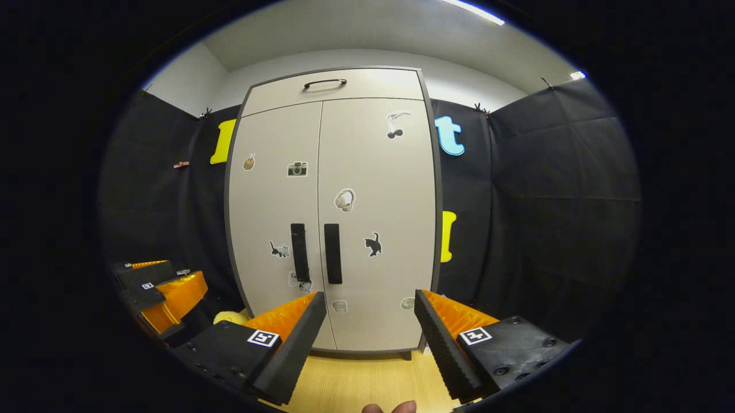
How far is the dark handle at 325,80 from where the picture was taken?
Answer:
Somewhere near 39.9 cm.
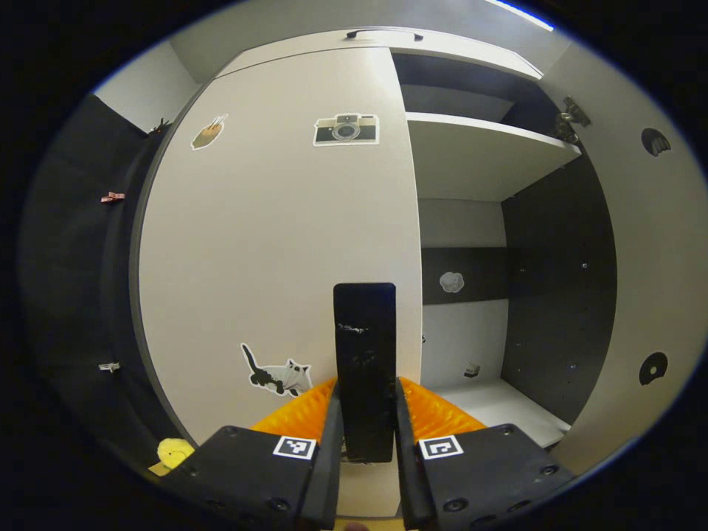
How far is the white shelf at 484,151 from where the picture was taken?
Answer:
Somewhere near 23.7 cm.
